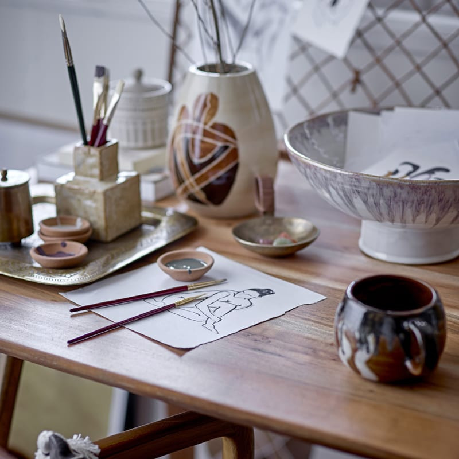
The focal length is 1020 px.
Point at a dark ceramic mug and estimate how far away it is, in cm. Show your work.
Position in the image: (389, 327)
Endpoints: (334, 319), (444, 337)
Apparent span = √((444 − 334)² + (337 − 319)²) = 111 px
True span ≈ 10.4 cm
Depth = focal length × true span ÷ apparent span = 1020 × 10.4 ÷ 111 = 95.6 cm
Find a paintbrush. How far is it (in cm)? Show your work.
Position in the image: (148, 295)
Endpoints: (70, 311), (225, 280)
Apparent span = √((225 − 70)² + (311 − 280)²) = 158 px
True span ≈ 17.2 cm
Depth = focal length × true span ÷ apparent span = 1020 × 17.2 ÷ 158 = 111.0 cm
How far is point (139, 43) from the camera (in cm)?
184.9
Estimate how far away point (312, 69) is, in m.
1.60
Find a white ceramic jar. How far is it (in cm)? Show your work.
Position in the image: (142, 113)
Endpoints: (133, 147), (150, 78)
Apparent span = √((150 − 133)² + (147 − 78)²) = 71 px
True span ≈ 10.0 cm
Depth = focal length × true span ÷ apparent span = 1020 × 10.0 ÷ 71 = 143.7 cm
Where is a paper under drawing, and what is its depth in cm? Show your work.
Position in the image: (201, 314)
Endpoints: (63, 295), (322, 298)
Apparent span = √((322 − 63)² + (298 − 295)²) = 259 px
True span ≈ 28.0 cm
Depth = focal length × true span ÷ apparent span = 1020 × 28.0 ÷ 259 = 110.3 cm
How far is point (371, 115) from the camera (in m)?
1.32
